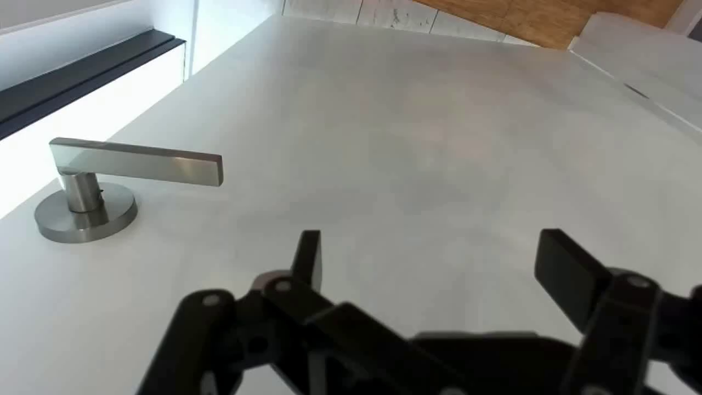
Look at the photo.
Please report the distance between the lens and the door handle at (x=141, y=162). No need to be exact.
29 cm
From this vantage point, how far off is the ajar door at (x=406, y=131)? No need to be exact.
53 cm
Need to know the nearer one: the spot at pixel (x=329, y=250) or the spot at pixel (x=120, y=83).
the spot at pixel (x=329, y=250)
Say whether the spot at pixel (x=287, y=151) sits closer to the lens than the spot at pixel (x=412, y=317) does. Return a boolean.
false
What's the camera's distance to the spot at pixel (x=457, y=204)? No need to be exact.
40 cm
